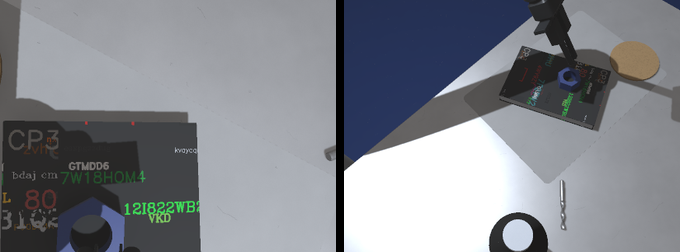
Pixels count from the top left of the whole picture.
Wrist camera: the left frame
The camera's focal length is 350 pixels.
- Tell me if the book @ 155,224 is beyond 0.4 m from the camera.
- nope
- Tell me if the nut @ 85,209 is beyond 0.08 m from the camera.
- yep
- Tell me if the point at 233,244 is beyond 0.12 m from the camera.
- yep
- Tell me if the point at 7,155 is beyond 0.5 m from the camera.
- nope
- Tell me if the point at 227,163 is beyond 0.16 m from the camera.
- yep
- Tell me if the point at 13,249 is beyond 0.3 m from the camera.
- nope
